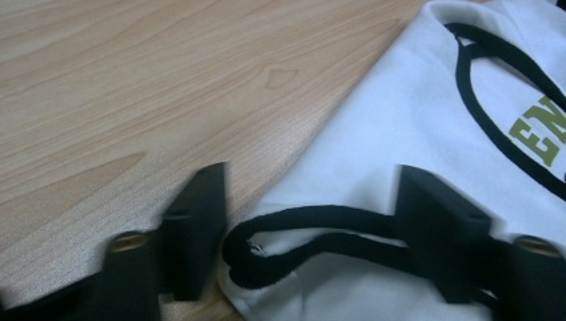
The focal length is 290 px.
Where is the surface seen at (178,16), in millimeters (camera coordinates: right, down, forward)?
(-57, -79, 158)

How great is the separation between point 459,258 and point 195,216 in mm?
59

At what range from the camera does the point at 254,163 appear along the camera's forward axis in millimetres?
120

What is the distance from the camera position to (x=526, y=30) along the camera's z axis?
200mm

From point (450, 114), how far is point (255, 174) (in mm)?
98

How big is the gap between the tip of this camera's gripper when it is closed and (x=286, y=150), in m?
0.019

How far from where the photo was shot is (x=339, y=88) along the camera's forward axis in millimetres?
149

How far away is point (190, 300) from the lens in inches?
2.60

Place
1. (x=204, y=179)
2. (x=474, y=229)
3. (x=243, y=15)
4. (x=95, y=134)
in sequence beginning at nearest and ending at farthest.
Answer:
(x=474, y=229), (x=204, y=179), (x=95, y=134), (x=243, y=15)

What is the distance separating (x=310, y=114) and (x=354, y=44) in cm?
6.3

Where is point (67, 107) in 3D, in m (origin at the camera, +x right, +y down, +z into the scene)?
(-0.089, -0.022, 0.119)

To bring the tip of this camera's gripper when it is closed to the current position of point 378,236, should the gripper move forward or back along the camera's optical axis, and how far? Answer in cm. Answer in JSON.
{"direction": "back", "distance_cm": 2.4}

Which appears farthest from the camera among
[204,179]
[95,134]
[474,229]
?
[95,134]

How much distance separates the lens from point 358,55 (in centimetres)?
16.4

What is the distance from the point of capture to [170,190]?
10.8 centimetres

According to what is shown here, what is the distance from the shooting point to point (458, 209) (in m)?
0.065

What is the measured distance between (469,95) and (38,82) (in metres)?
0.201

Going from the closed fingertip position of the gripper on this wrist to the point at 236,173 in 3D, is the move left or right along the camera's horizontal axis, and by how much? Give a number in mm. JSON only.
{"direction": "left", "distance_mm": 28}

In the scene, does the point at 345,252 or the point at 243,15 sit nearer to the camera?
the point at 345,252

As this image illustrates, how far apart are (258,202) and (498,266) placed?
7.0 centimetres

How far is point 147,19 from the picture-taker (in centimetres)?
15.3

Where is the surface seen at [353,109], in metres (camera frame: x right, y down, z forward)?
(0.030, -0.022, 0.125)

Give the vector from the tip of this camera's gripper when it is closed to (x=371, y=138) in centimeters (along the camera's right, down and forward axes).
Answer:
(2.7, -1.7, 0.6)

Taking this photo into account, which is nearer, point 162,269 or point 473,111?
point 162,269

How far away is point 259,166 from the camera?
119mm

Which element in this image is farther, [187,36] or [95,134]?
[187,36]

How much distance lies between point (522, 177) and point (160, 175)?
0.157 m
